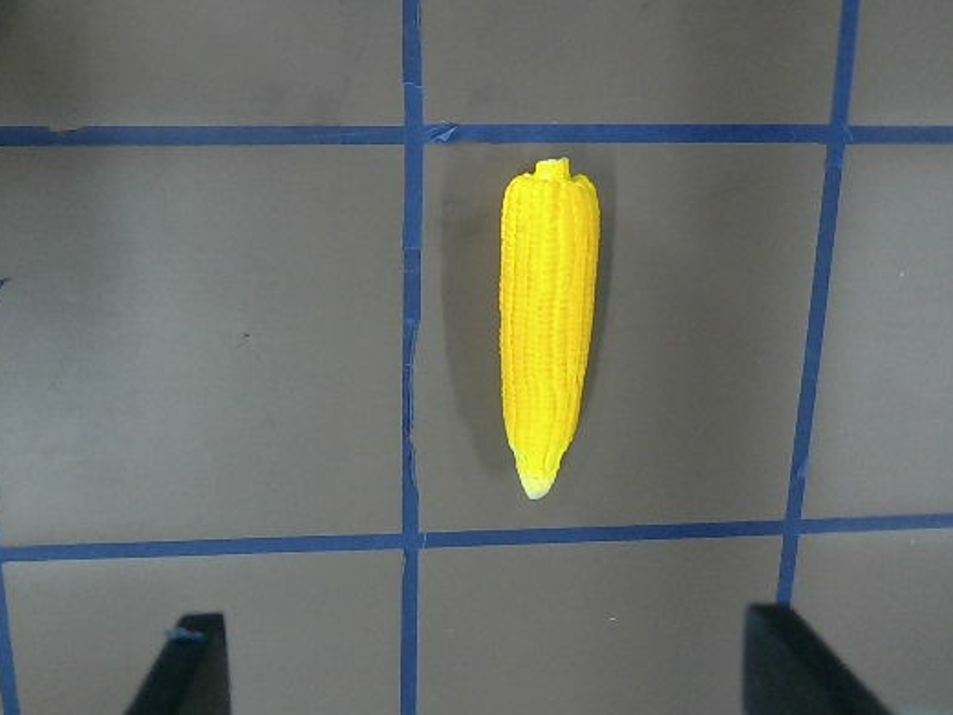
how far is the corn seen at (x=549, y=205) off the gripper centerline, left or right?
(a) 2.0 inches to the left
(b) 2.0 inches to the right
(b)
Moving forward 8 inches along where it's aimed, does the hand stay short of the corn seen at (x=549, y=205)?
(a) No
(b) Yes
(b)
